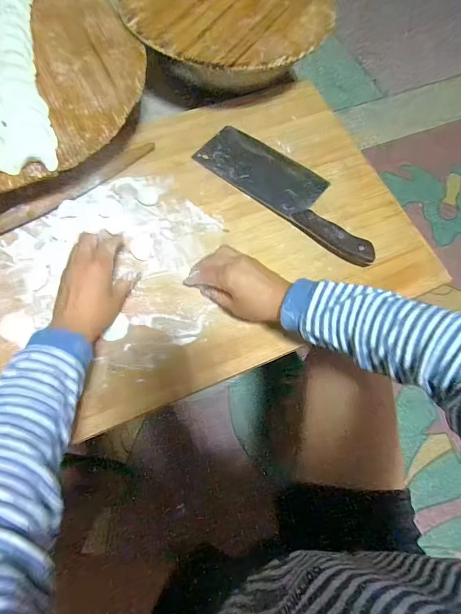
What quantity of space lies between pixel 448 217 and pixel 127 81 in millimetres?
1140

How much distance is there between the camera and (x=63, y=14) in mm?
551

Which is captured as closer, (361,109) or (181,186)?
(181,186)

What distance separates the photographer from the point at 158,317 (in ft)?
1.526

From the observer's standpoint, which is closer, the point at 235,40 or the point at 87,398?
the point at 87,398

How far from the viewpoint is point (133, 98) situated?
19.18 inches

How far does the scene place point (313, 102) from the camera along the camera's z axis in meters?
0.627

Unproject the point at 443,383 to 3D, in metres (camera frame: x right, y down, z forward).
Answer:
(0.191, 0.069, 0.312)

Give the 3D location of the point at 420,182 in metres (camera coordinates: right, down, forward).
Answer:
(0.692, -0.453, 1.267)

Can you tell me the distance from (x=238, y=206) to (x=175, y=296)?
0.173m

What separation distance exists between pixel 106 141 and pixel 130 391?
1.083 feet

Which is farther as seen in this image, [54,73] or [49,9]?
[49,9]

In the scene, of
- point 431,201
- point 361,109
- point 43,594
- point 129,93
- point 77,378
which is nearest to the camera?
point 43,594

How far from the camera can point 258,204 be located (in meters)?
0.529

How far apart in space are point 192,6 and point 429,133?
1141mm

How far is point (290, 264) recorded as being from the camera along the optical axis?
0.504 m

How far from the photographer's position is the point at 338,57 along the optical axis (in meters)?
1.468

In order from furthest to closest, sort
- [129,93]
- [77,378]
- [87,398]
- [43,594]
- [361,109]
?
[361,109]
[129,93]
[87,398]
[77,378]
[43,594]

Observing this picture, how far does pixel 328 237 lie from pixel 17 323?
43.7 centimetres

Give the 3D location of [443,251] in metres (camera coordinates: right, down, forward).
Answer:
(0.767, -0.201, 1.256)

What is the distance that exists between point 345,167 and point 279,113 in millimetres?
157

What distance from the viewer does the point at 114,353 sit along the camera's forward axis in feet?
1.443

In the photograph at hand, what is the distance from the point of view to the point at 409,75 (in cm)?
167.2
